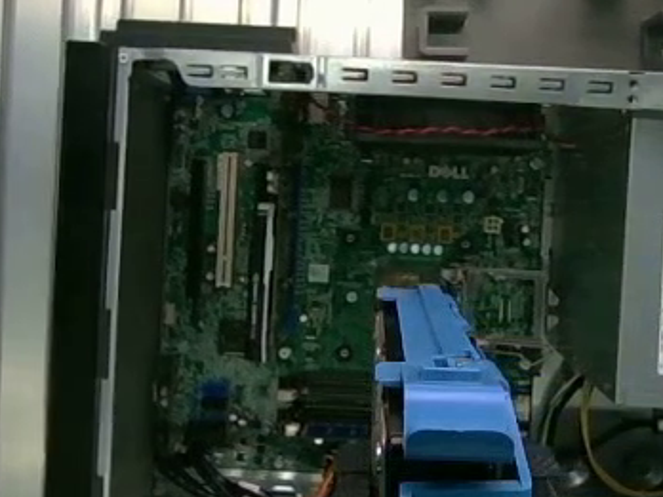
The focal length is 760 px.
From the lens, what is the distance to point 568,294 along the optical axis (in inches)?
17.35

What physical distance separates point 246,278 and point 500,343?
0.168 metres

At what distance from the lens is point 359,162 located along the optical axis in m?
0.489

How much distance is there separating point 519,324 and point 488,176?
9.9 cm

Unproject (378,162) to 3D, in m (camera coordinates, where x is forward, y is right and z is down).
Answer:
(0.488, 0.031, -0.056)

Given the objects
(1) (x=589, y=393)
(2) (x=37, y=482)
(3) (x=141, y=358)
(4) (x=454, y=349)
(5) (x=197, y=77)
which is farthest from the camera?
(2) (x=37, y=482)

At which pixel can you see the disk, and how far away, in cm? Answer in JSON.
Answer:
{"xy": [452, 429], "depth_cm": 12.4}

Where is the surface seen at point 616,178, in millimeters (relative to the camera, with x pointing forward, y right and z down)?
(360, 140, -34)

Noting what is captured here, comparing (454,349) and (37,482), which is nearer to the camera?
(454,349)

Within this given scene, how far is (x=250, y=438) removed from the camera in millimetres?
507

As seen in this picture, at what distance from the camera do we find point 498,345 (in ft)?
1.562

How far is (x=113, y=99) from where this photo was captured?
0.342 meters

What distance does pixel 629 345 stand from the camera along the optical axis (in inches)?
13.70

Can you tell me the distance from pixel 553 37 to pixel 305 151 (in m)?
0.181

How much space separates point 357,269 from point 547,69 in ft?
0.685

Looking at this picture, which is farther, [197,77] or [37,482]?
[37,482]

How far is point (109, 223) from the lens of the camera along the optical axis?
0.348 metres

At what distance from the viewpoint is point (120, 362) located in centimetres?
37.0
